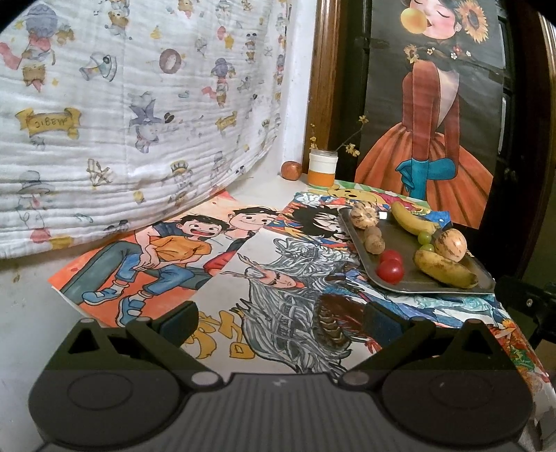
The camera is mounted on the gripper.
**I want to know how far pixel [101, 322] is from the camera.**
Approx. 16.3 cm

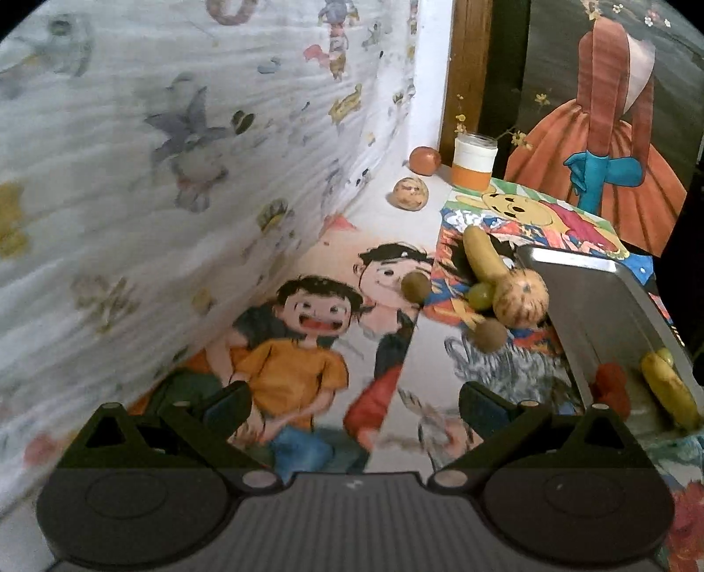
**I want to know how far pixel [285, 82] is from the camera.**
Approx. 17.6 cm

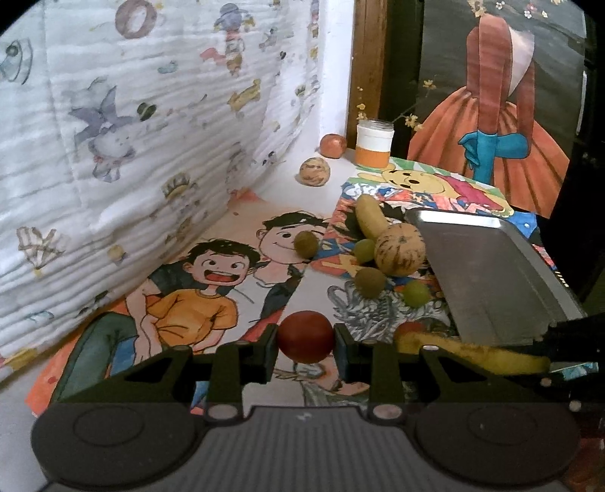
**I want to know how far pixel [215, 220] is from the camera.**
Approx. 31.7 cm

